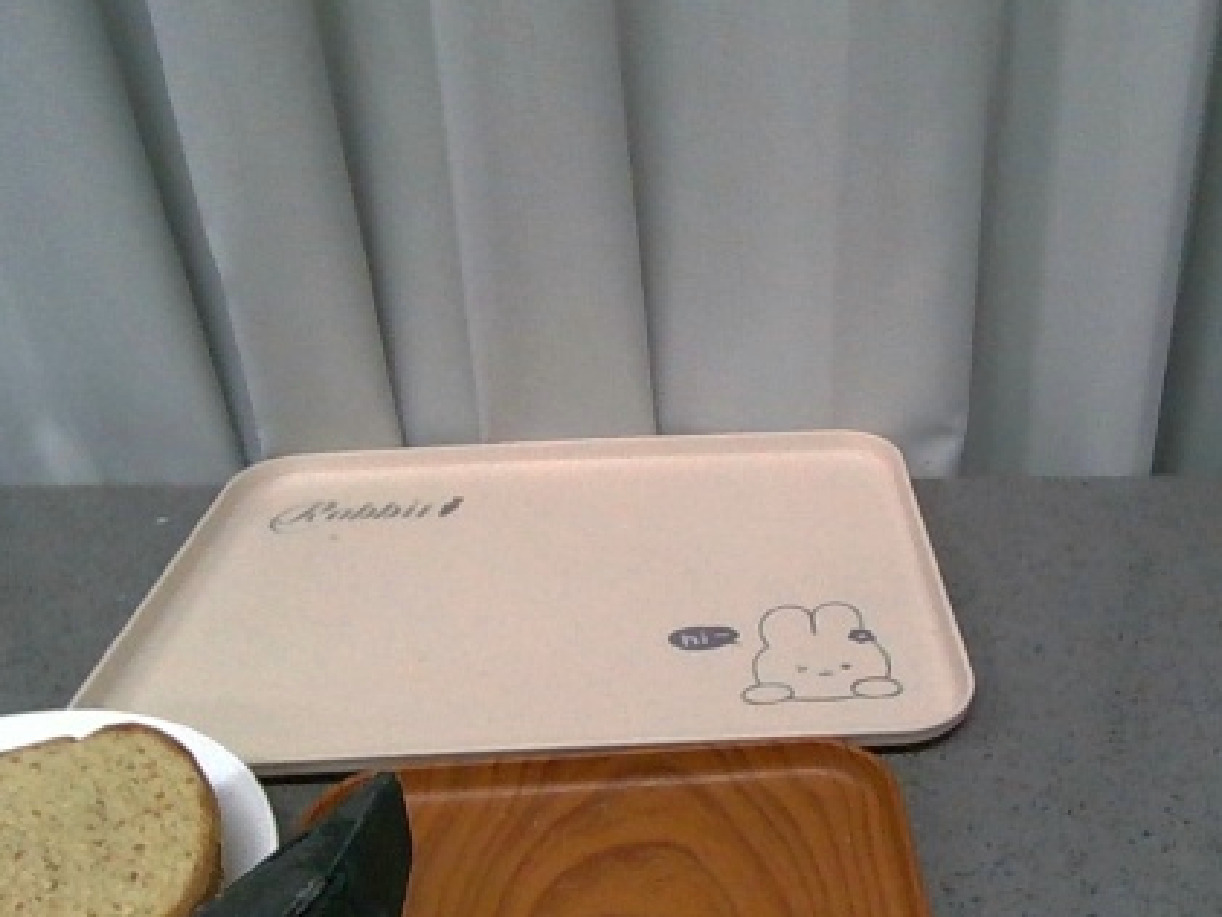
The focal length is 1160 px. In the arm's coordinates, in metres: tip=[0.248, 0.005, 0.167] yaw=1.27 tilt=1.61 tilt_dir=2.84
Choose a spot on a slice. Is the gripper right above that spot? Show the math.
Slice: pixel (1, 877)
Where the gripper would land: below the picture
Gap right in the picture: about -0.233 m
Gap up in the picture: about 0.163 m
Picture right, in the arm's axes = (cos(yaw), sin(yaw)) = (cos(1.27), sin(1.27)) = (0.296, 0.955)
Picture up, in the arm's axes = (-sin(yaw), cos(yaw)) = (-0.955, 0.296)
Move = gap right * picture right + gap up * picture up = -0.233 * (0.296, 0.955) + 0.163 * (-0.955, 0.296) = (-0.225, -0.174) m
Target = tip + move = (0.248, 0.005) + (-0.225, -0.174) = (0.023, -0.169) m
Length of the move = sqrt((-0.225)^2 + (-0.174)^2) = 0.284 m
Lined up (within 0.02 m)? 0.284 >= 0.02, so no
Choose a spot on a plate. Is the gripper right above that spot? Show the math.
Plate: pixel (248, 825)
Where the gripper would land: below the picture
Gap right in the picture: about -0.192 m
Gap up in the picture: about 0.221 m
Picture right, in the arm's axes = (cos(yaw), sin(yaw)) = (cos(1.27), sin(1.27)) = (0.296, 0.955)
Picture up, in the arm's axes = (-sin(yaw), cos(yaw)) = (-0.955, 0.296)
Move = gap right * picture right + gap up * picture up = -0.192 * (0.296, 0.955) + 0.221 * (-0.955, 0.296) = (-0.268, -0.118) m
Target = tip + move = (0.248, 0.005) + (-0.268, -0.118) = (-0.020, -0.113) m
Length of the move = sqrt((-0.268)^2 + (-0.118)^2) = 0.293 m
Lined up (within 0.02 m)? 0.293 >= 0.02, so no
